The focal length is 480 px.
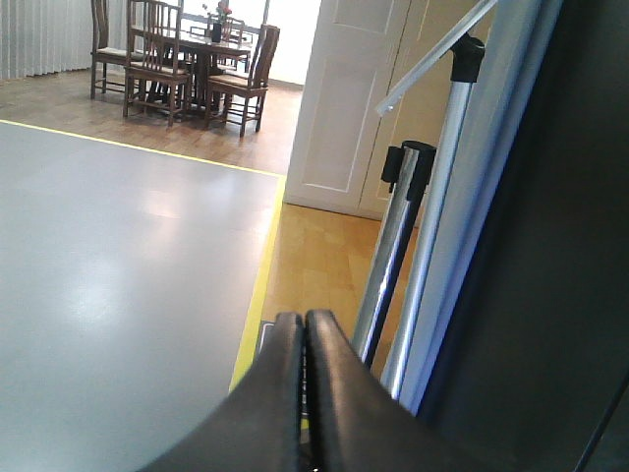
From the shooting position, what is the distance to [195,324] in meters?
1.684

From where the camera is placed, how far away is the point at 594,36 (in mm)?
819

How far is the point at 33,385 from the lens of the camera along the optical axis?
52.78 inches

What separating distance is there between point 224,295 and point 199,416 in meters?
0.628

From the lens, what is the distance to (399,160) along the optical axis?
76.0 centimetres

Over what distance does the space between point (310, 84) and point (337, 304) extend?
4.466 ft

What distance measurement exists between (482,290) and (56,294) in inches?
56.94

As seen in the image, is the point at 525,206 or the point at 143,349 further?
the point at 143,349

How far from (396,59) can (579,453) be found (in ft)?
7.702

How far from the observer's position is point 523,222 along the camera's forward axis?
84.4 cm

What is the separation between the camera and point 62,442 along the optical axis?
3.844ft

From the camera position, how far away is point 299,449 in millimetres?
62

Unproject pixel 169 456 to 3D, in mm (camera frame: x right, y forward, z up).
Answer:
(-17, 61, -30)

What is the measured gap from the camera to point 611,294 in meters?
0.694

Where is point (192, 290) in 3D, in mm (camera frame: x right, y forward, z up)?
(-432, 1887, -296)

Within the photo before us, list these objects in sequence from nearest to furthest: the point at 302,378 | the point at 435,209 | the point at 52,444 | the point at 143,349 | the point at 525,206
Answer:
the point at 302,378
the point at 435,209
the point at 525,206
the point at 52,444
the point at 143,349

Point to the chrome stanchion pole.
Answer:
(393, 256)

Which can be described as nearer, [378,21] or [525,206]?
[525,206]
